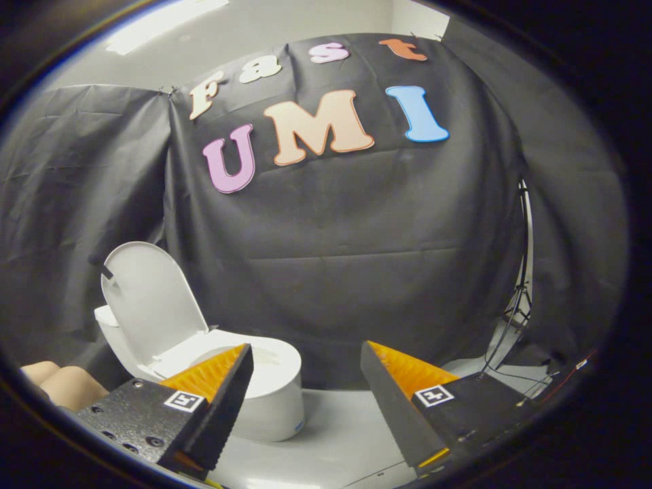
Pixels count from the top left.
what is distance of the black cloth wall at column 345, row 238 to the camera
(Unit: centimeters)
Answer: 70.5
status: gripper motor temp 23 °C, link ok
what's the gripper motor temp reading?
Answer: 23 °C
the depth at pixel column 222, row 255? (Unit: centimeters)
Answer: 85.7
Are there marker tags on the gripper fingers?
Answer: Yes, each finger has a black-and-white marker on it.
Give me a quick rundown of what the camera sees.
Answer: A white toilet with its lid up sits on a light floor in front of a black cloth backdrop. Colorful letters are stuck on the cloth, and two gripper fingers with orange inner parts reach in from the bottom. Part of someone's bare skin shows at the lower left edge.
